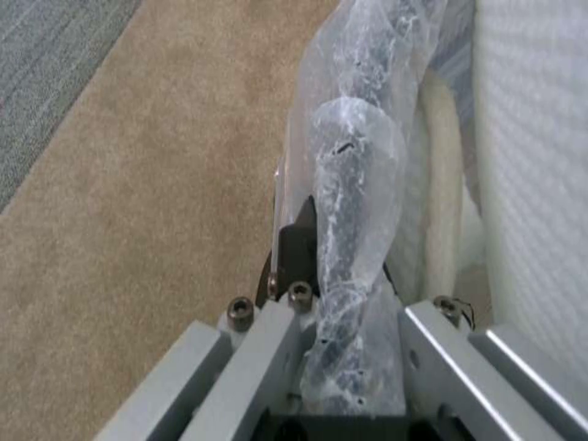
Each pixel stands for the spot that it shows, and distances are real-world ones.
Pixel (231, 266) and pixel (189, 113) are 8 inches apart.
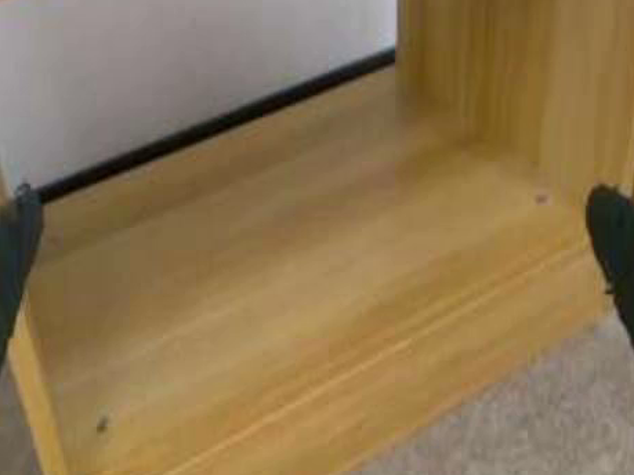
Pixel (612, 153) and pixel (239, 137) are 16 inches apart.
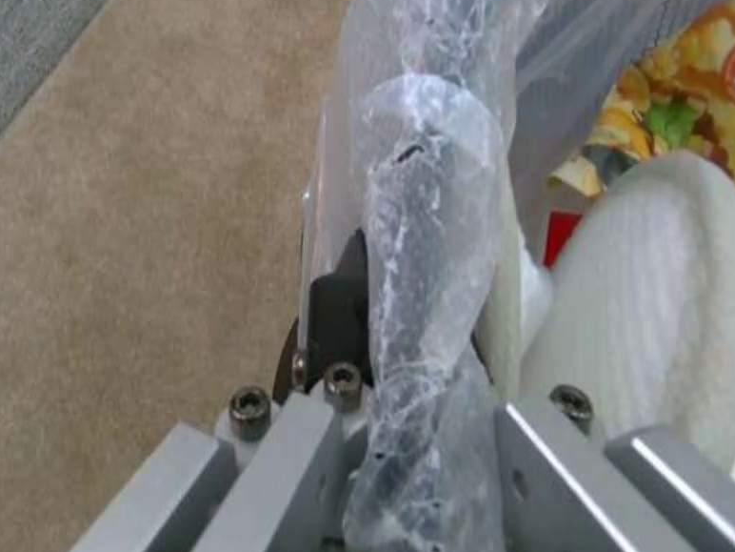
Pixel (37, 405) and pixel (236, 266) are 8 inches apart.
